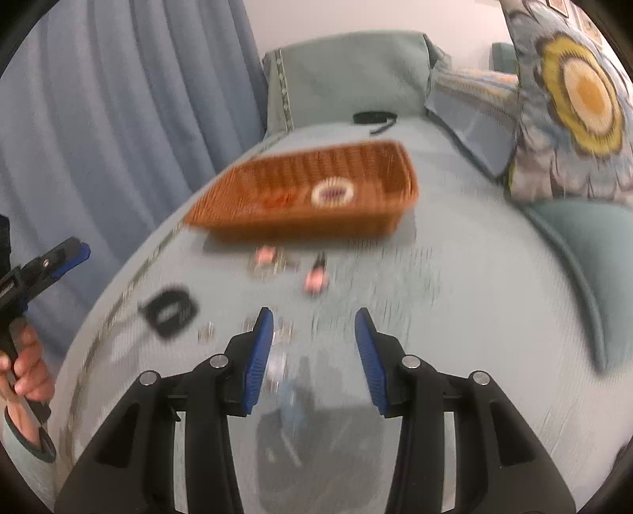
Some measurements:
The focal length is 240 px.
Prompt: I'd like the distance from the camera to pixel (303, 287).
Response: Close to 242mm.

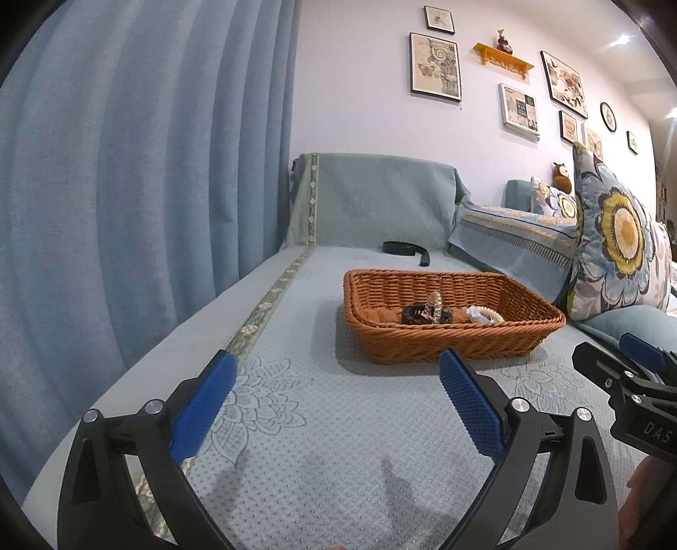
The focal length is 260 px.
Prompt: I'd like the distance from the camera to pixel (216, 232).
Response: Close to 650mm.

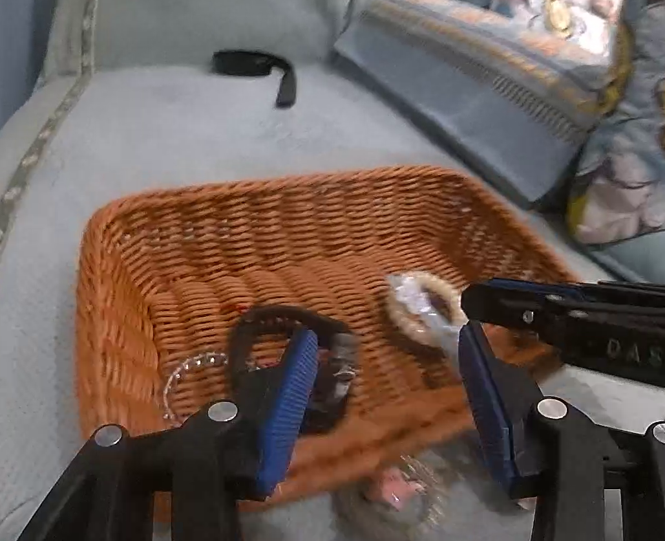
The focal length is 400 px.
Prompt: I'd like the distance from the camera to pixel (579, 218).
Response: Close to 394mm.

